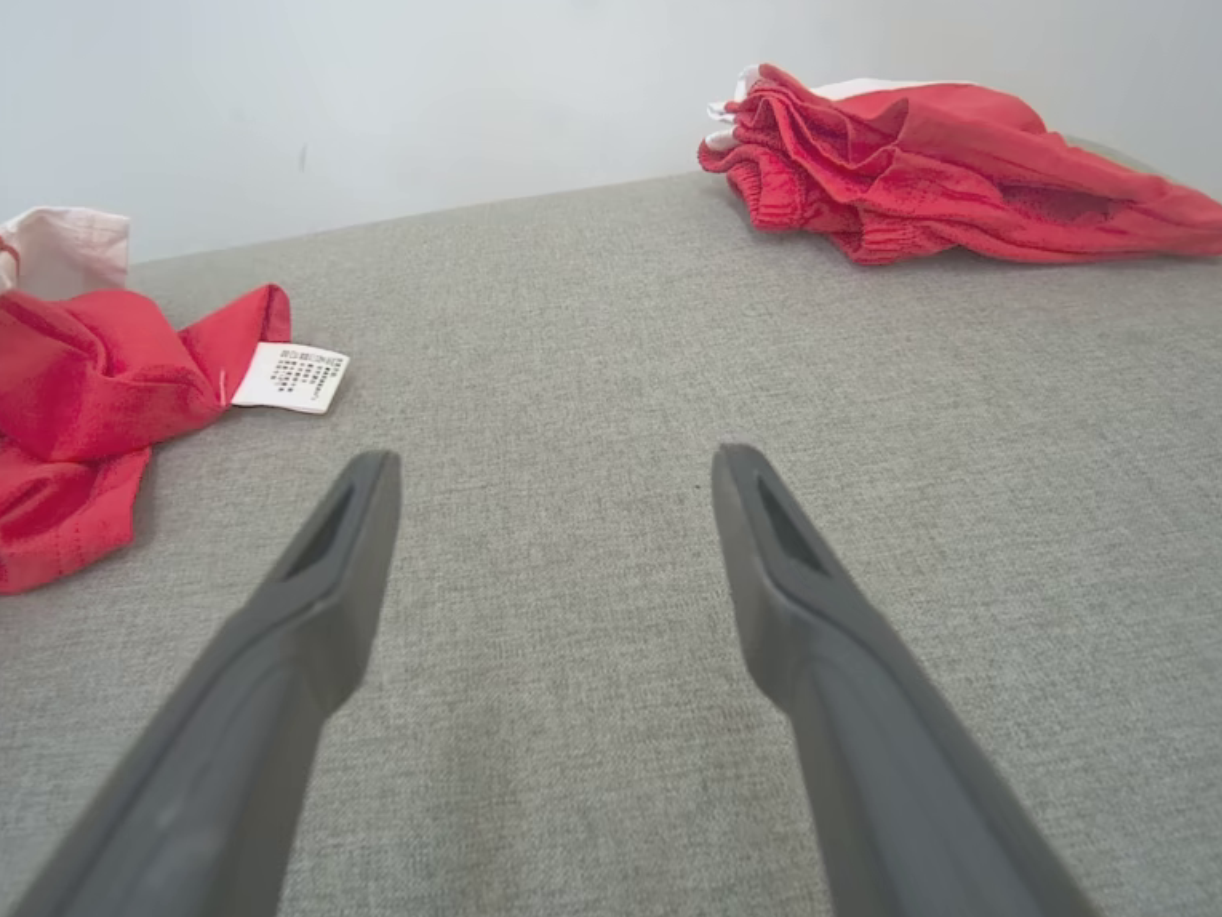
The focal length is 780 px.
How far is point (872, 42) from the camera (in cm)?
54.8
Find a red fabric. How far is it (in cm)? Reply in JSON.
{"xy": [907, 172], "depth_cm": 28.0}
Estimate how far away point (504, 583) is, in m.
0.199
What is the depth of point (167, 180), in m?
0.550
